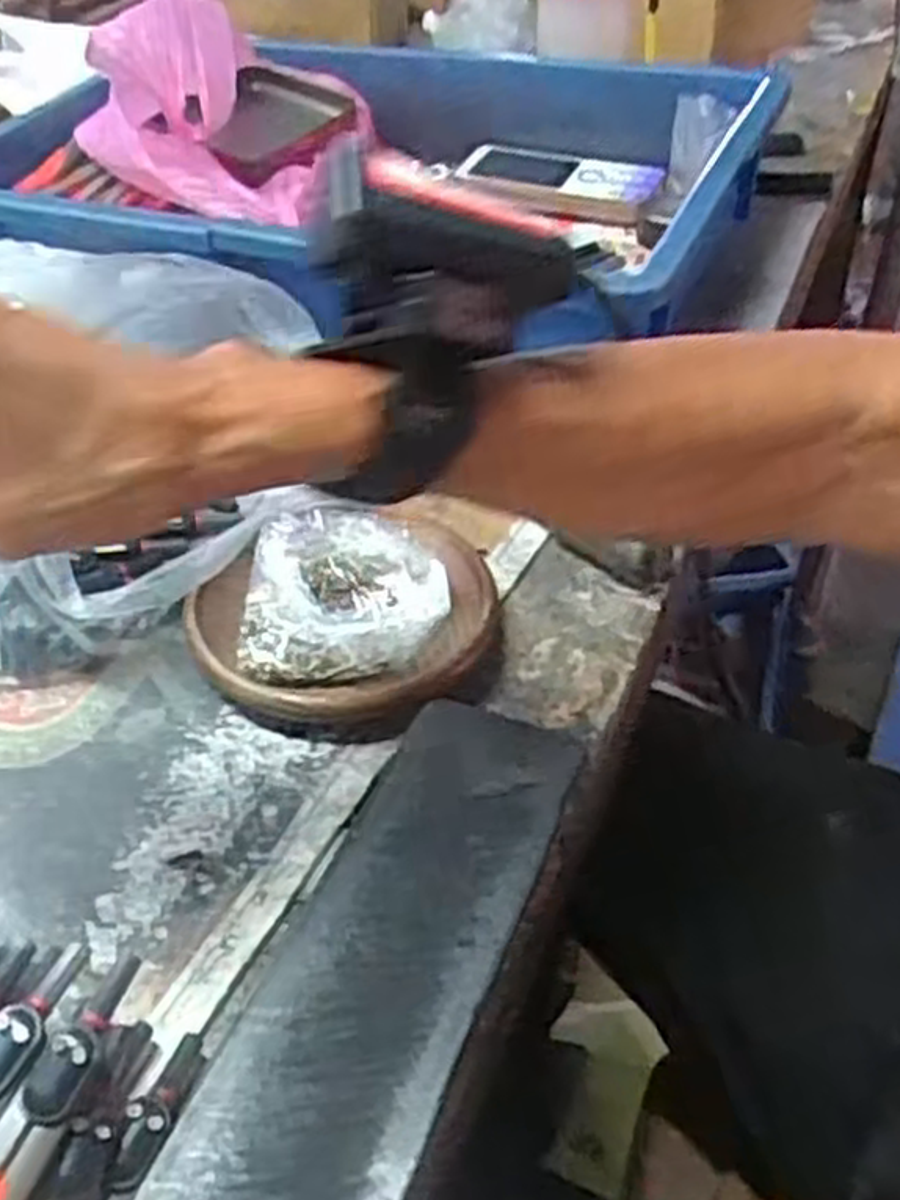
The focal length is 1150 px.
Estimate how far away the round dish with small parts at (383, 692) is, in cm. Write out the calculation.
Edge pixels: (198, 669), (494, 577)
Actual span ≈ 11.6 cm
Span in pixels = sqrt((494 - 198)^2 + (669 - 577)^2) = 310 px
Depth = focal length * actual span / span in pixels = 1150 * 11.6 / 310 = 43.0 cm
